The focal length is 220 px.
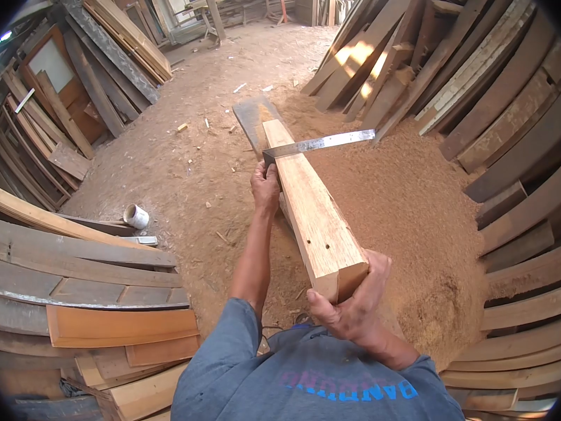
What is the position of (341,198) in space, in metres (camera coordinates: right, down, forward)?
(0.390, -0.079, 1.338)

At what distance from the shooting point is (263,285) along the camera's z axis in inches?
17.97

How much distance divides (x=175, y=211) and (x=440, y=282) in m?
1.899

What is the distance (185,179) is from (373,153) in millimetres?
1530

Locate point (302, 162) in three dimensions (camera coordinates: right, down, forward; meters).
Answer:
(0.050, -0.106, 0.474)

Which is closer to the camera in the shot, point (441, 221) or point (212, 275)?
point (441, 221)

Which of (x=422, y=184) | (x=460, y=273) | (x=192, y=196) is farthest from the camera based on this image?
(x=192, y=196)

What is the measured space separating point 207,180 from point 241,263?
1468mm

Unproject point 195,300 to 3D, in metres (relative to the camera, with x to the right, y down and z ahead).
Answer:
(-0.606, 0.634, 1.358)

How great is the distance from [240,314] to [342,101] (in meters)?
1.614

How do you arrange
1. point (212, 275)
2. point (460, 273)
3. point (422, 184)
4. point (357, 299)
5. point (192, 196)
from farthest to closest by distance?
point (192, 196), point (212, 275), point (422, 184), point (460, 273), point (357, 299)

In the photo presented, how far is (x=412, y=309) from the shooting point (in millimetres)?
850

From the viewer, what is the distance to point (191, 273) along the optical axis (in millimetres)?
1443

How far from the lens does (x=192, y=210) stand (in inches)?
67.15

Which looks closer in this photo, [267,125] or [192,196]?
[267,125]

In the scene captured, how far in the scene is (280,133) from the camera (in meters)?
0.691

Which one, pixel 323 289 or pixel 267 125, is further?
pixel 267 125

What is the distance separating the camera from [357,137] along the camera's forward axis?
0.518 meters

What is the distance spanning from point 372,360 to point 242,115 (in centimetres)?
108.1

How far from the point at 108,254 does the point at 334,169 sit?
5.194 ft

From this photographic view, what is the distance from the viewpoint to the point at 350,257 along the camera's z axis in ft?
0.814

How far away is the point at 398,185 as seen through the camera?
1.067 meters

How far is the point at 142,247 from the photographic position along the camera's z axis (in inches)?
49.80
